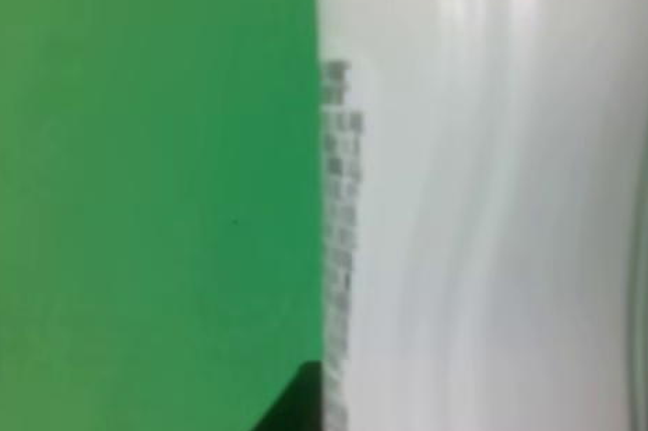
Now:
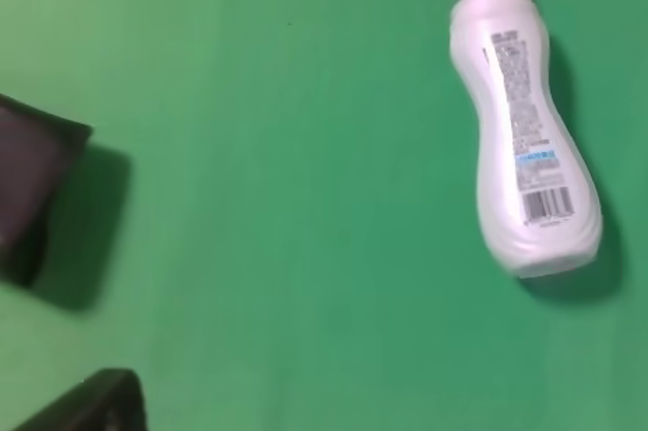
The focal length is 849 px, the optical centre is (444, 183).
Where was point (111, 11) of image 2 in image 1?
out of view
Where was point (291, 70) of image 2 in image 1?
[131, 72]
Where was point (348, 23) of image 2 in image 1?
out of view
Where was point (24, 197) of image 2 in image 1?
out of view
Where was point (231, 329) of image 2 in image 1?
out of view
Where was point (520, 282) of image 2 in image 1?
out of view
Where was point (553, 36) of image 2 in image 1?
out of view
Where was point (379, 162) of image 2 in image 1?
[305, 284]
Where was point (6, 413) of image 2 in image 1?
out of view
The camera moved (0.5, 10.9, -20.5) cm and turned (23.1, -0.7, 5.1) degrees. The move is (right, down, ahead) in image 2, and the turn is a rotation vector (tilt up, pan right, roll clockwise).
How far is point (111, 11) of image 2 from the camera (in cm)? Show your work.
Match in image 1: out of view, so can't triangulate
Depth by eye ≈ 39.6 cm
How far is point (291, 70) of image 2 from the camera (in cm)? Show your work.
Match in image 1: (131, 72)
Lens distortion: small
Without the rotation = (131, 72) rotated by (-23.1, 0.7, -5.1) degrees = (139, 450)
Disparity in y = 450 − 70 = 380 px
Pixels from centre = 450 − 183 = 267 px
Depth = (focal length × move down − pixels from centre × move ahead) ÷ disparity = (849 × 10.9 − 267 × (-20.5)) ÷ 380 = (9254.1 − (-5473.5)) ÷ 380 = 14727.6 ÷ 380 = 38.8 cm
